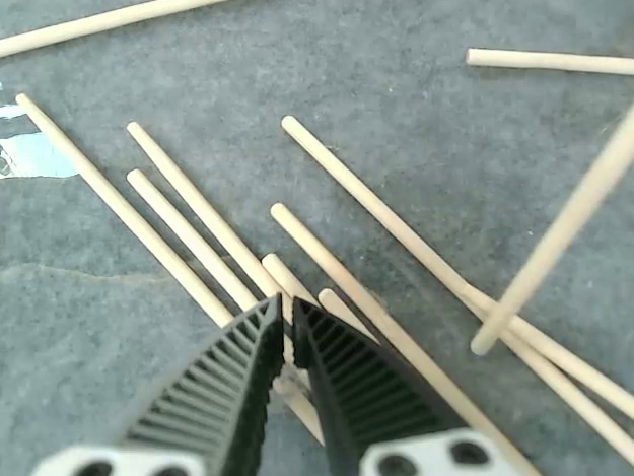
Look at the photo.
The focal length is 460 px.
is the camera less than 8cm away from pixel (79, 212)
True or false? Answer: False.
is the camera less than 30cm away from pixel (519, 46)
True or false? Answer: True.
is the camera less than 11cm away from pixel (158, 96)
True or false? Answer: False.
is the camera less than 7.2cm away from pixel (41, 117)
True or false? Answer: False.
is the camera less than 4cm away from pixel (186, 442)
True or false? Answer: False.
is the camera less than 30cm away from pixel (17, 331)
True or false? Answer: True.
